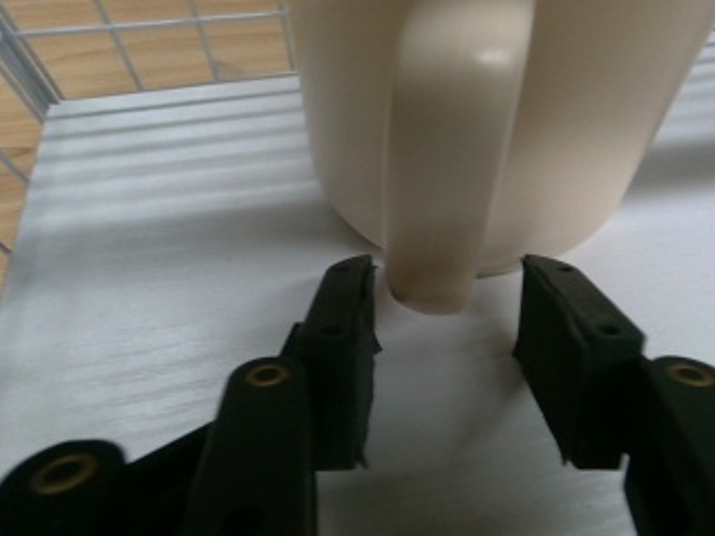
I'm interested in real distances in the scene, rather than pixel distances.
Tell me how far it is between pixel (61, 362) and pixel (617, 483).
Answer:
123 millimetres.
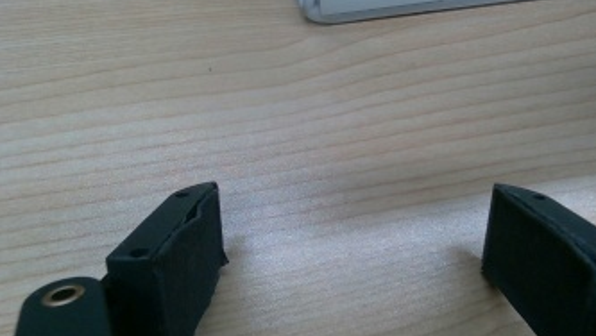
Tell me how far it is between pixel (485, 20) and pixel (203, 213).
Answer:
137 millimetres.
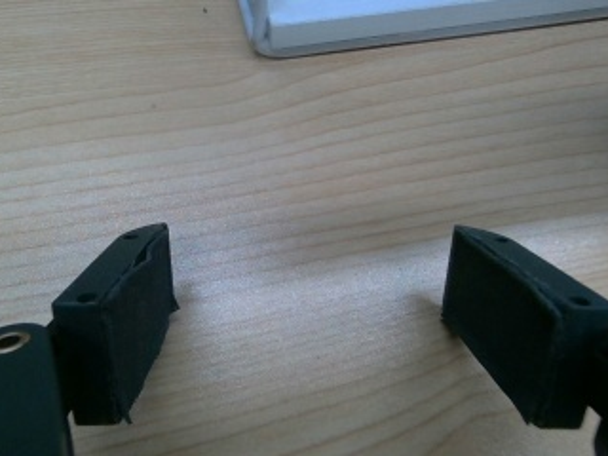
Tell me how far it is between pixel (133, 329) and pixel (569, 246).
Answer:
117 millimetres.
